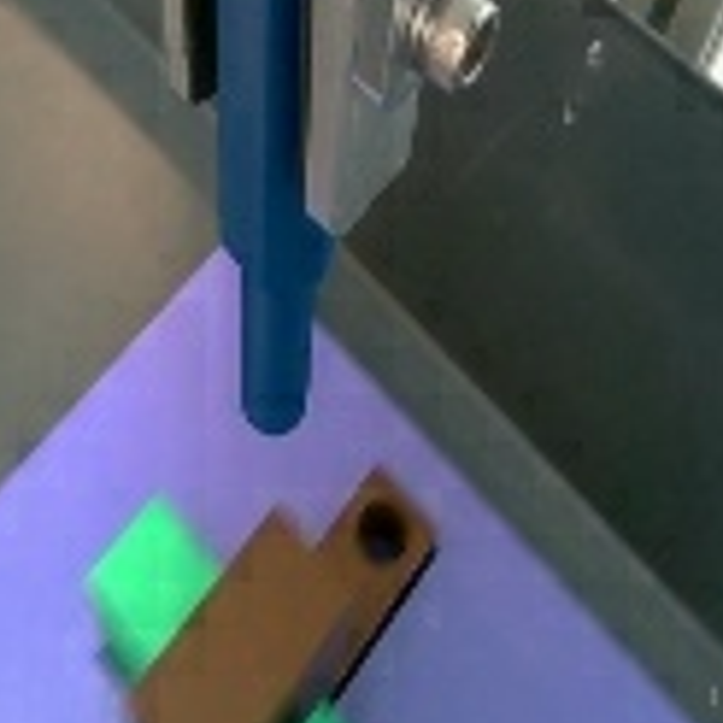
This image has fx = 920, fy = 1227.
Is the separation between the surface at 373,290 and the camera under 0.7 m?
yes
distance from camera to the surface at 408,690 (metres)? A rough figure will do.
0.33 m from the camera.
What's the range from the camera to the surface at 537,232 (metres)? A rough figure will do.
Estimated at 0.39 m.
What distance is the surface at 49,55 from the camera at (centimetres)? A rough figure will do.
That's 49 cm.
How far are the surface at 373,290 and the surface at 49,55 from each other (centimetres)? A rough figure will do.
It's about 21 cm.
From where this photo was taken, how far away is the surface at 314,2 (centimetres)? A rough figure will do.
Roughly 12 cm from the viewpoint.
